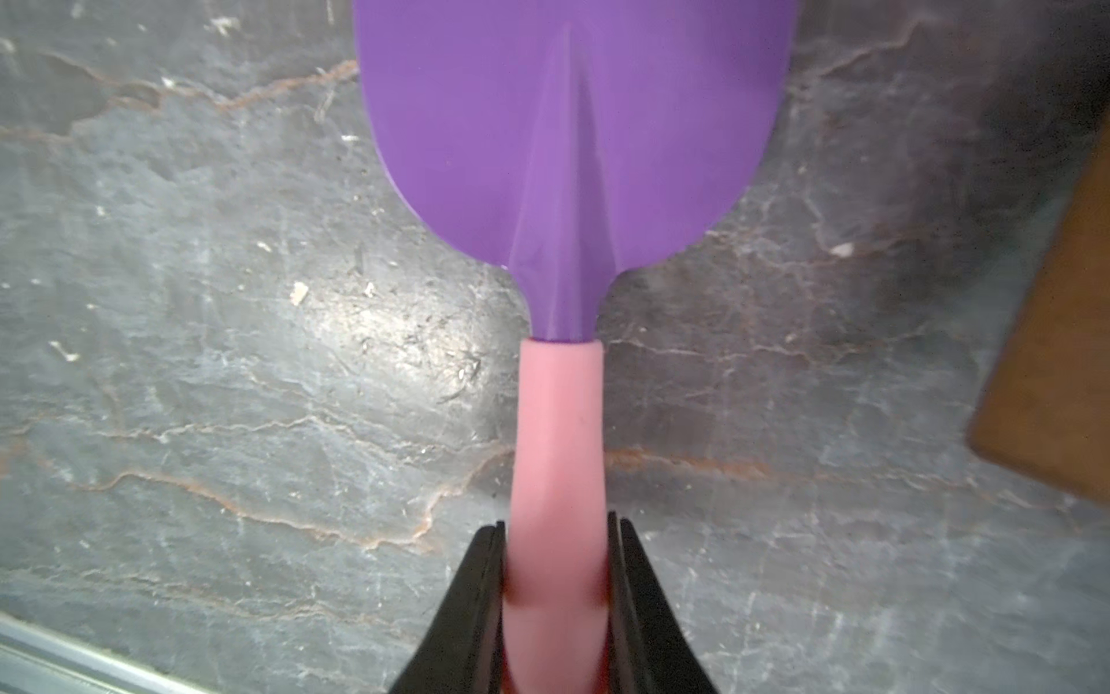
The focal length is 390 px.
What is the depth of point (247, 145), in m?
0.090
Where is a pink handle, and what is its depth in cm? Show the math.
Location: (557, 572)
Endpoints: (510, 516), (605, 518)
Apparent span = √((605 - 510)² + (518 - 516)²) = 95 px
Physical span ≈ 2.0 cm
Distance = focal length · physical span / apparent span = 390 · 2.0 / 95 = 8.2 cm
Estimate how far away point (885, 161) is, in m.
0.081
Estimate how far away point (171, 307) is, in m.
0.104
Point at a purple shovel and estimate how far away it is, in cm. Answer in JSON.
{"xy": [572, 124], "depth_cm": 7.3}
